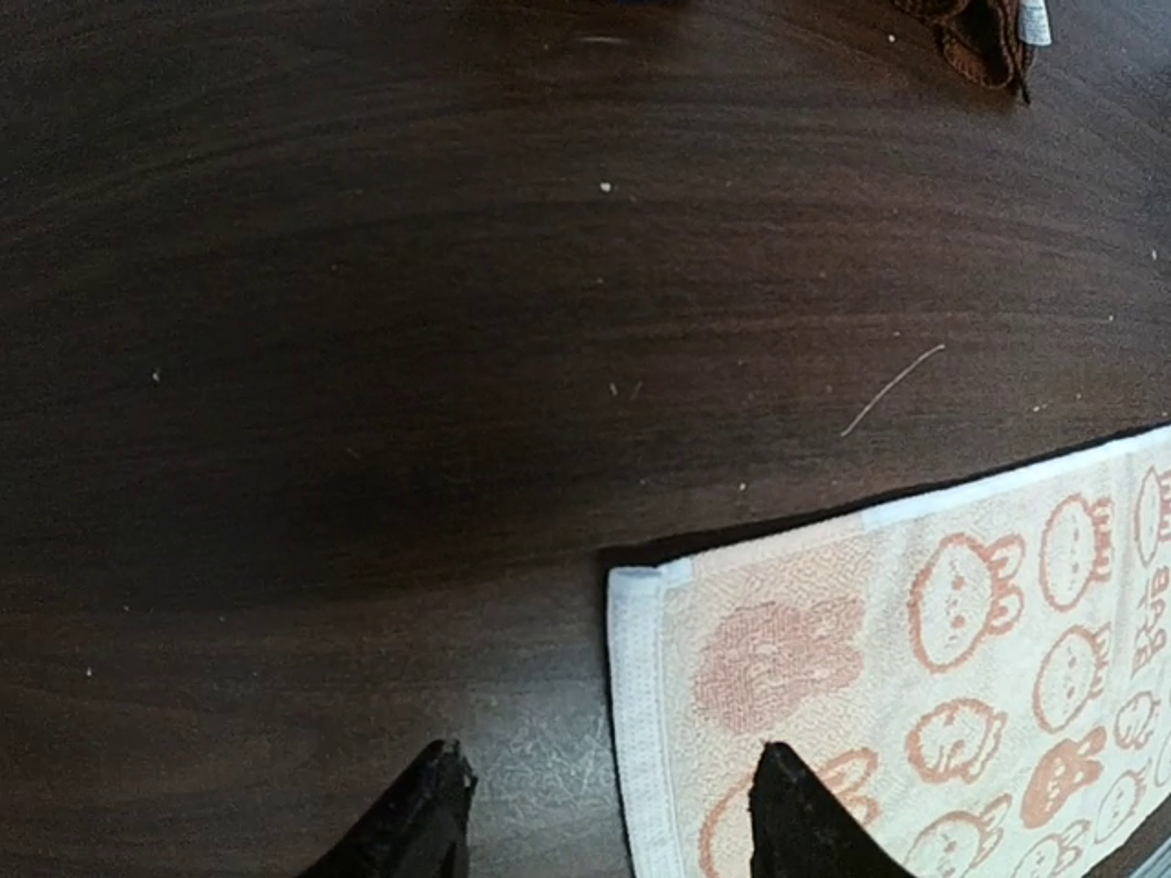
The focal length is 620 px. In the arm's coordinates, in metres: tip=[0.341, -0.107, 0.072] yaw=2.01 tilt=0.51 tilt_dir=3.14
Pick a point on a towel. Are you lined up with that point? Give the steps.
Towel: pixel (954, 648)
Going straight down, the gripper lands at: (550, 667)
Offset right in the image ≈ 0.144 m
Offset up in the image ≈ -0.011 m, ignoring height (the point only appears above the landing spot because of the viewpoint)
Image right, in the arm's axes = (cos(yaw), sin(yaw)) = (cos(2.01), sin(2.01)) = (-0.425, 0.905)
Image up, in the arm's axes = (-sin(yaw), cos(yaw)) = (-0.905, -0.425)
Move = offset right × image right + offset up × image up = 0.144 × (-0.425, 0.905) + (-0.011) × (-0.905, -0.425) = (-0.051, 0.135) m
Goal = tip + move = (0.341, -0.107) + (-0.051, 0.135) = (0.290, 0.028) m
Length of the move = √((-0.051)² + 0.135²) = 0.144 m
Lined up (within 0.02 m)? 0.144 ≥ 0.02, so no
